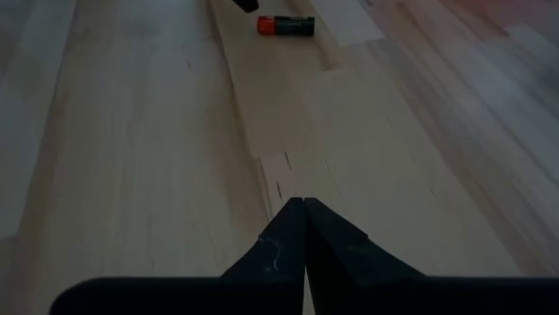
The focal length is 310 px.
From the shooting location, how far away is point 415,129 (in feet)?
0.67

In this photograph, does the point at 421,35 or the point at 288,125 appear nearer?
the point at 288,125

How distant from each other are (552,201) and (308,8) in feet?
0.79

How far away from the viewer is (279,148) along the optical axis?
0.20 m

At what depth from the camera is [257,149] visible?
199mm

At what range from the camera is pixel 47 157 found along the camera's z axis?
20.2cm

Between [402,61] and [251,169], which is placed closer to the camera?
[251,169]

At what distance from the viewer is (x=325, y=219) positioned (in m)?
0.09

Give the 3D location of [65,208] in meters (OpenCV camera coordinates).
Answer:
(-0.126, 0.030, 0.179)

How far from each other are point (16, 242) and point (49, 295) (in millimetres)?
41

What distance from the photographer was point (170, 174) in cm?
19.1

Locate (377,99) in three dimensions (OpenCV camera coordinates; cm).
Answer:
(6.8, -4.1, 22.1)

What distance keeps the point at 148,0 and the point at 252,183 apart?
0.25 metres

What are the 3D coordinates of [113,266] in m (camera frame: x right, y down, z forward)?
(-0.086, 0.056, 0.158)

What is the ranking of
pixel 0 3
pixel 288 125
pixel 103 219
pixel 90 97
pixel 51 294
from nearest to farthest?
pixel 51 294
pixel 103 219
pixel 288 125
pixel 90 97
pixel 0 3

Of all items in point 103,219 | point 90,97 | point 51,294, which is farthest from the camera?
point 90,97

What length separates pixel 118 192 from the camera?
18.4 centimetres

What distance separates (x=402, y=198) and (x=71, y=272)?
0.18m

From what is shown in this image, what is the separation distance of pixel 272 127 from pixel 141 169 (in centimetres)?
8.8

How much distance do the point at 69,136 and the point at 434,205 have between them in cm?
23.8

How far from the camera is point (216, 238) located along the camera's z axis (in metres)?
0.17

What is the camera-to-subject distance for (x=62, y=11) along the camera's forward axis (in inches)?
12.39

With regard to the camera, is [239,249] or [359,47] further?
[359,47]
